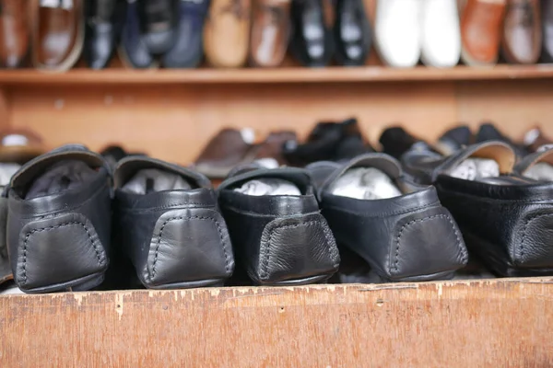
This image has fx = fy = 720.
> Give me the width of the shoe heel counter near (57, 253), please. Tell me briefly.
It's about 0.065 m across.
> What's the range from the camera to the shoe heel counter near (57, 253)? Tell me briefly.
The camera is 0.502 m from the shoe heel counter near (57, 253).
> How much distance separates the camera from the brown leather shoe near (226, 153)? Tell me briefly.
Approximately 0.928 m.
